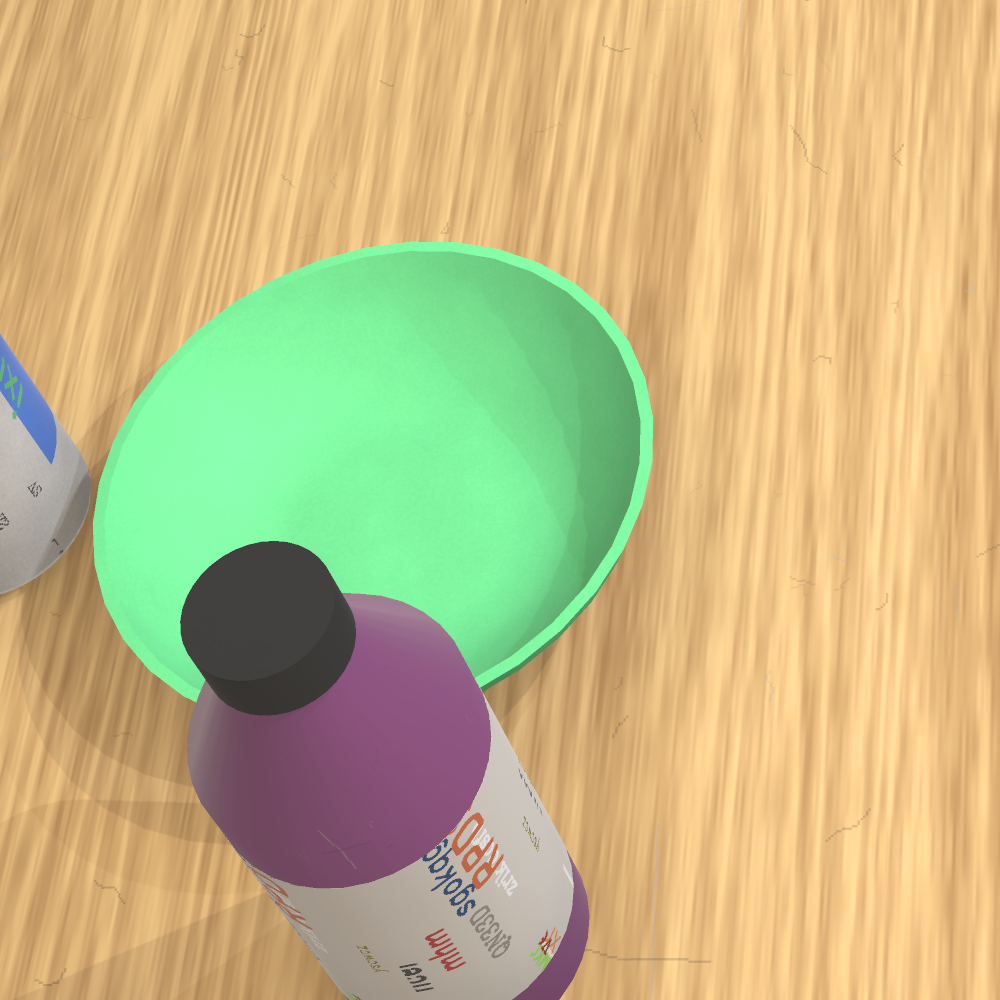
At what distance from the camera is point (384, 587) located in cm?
68.1

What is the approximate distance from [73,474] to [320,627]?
216 millimetres

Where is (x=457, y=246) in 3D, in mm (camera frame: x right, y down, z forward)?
(-11, -63, 698)

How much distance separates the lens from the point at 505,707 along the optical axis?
0.658 m

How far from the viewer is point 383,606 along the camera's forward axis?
548 millimetres

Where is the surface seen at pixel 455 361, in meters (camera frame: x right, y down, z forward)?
(-0.011, -0.035, 0.706)

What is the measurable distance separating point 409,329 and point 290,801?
20.6 centimetres

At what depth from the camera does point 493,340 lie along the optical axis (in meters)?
0.701

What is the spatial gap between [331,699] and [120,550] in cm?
17.0

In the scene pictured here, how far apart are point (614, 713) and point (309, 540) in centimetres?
9.5

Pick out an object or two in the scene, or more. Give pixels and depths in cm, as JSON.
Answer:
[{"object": "bottle", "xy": [374, 788], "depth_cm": 53.0}]

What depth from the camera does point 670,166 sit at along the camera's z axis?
73.7cm

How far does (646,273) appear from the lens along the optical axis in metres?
0.719

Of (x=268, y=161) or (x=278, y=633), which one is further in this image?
(x=268, y=161)

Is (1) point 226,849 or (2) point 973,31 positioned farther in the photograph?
(2) point 973,31

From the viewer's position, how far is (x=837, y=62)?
741 mm

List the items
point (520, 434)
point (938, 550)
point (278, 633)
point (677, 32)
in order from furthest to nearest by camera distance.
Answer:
point (677, 32)
point (520, 434)
point (938, 550)
point (278, 633)

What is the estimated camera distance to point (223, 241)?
0.764 meters
